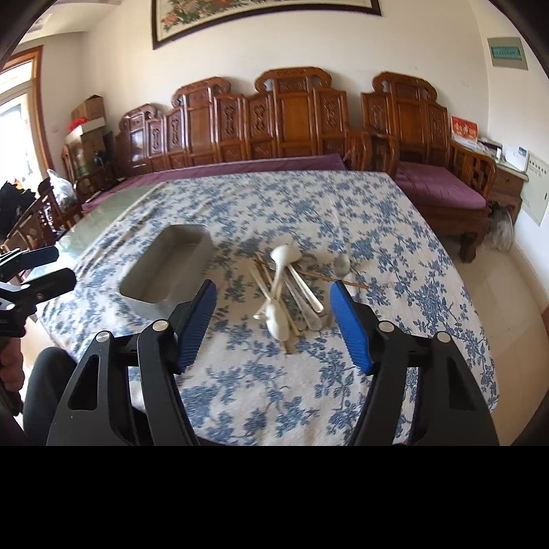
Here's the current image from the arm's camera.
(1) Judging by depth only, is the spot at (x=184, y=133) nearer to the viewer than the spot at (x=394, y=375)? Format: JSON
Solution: {"estimate": false}
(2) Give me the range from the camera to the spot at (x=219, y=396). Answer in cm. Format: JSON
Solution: {"estimate_cm": 19.5}
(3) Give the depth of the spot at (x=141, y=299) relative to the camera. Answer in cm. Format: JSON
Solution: {"estimate_cm": 32.7}
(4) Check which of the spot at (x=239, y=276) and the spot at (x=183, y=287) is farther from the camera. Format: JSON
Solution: {"estimate": "spot at (x=239, y=276)"}
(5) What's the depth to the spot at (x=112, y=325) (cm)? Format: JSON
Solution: {"estimate_cm": 27.4}
